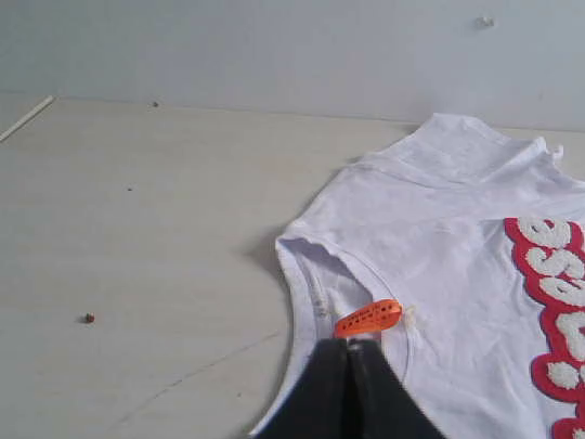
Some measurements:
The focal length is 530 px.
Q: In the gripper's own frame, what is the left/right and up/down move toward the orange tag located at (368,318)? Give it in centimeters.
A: right 1.4 and down 10.4
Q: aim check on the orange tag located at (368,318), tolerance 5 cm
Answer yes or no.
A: No.
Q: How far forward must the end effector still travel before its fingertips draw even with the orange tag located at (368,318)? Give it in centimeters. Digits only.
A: 21.2
